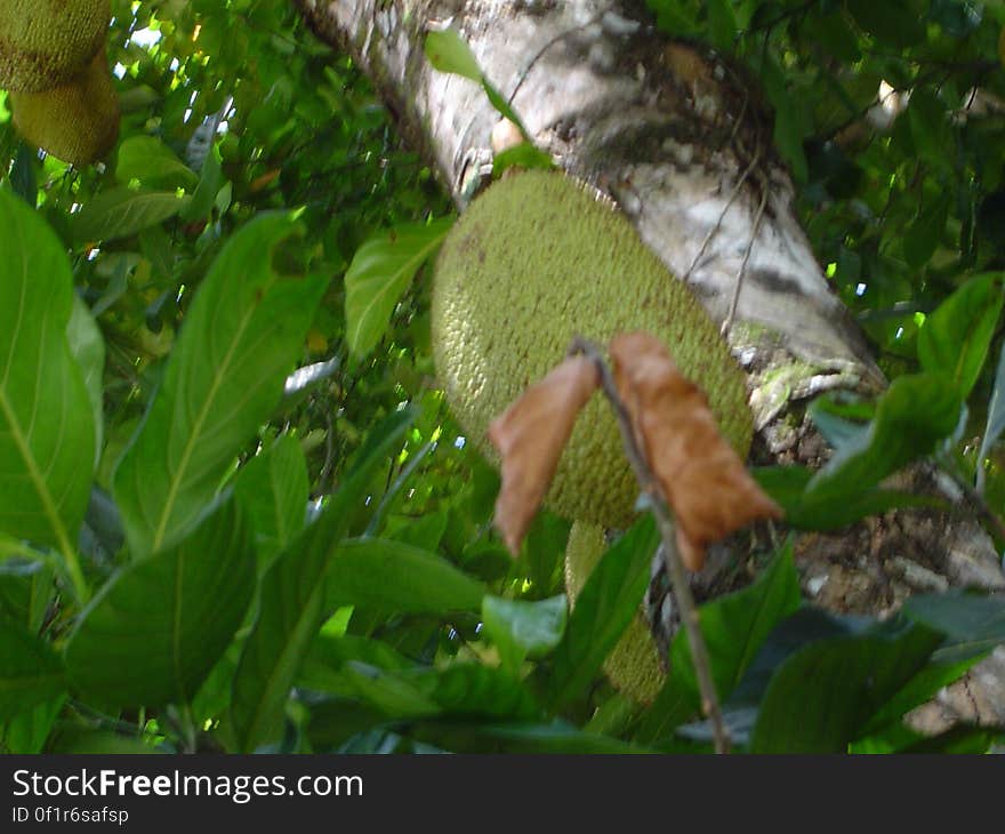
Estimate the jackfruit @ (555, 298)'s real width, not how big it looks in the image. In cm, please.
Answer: 24 cm.
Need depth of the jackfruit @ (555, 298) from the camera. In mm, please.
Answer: 1674 mm.
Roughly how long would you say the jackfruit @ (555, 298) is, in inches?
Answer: 14 in.
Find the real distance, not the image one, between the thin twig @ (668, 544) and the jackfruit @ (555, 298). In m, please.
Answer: 0.87 m.
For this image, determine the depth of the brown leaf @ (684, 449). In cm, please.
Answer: 87 cm.
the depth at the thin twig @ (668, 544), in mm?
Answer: 826 mm.
